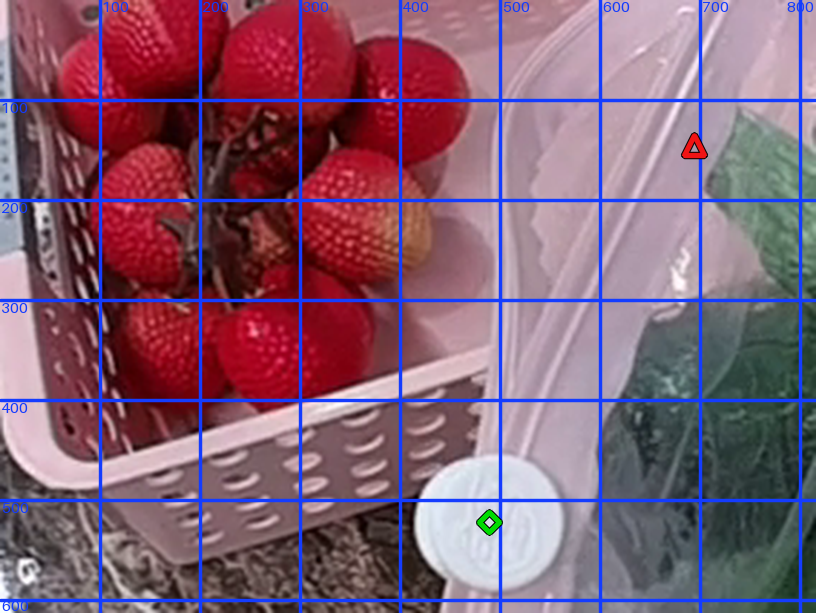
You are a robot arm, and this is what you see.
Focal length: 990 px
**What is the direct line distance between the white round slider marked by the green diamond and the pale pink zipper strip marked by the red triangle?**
around 2.1 inches

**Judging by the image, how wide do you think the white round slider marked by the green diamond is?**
around 0.7 inches

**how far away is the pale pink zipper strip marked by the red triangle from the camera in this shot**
around 4.8 inches

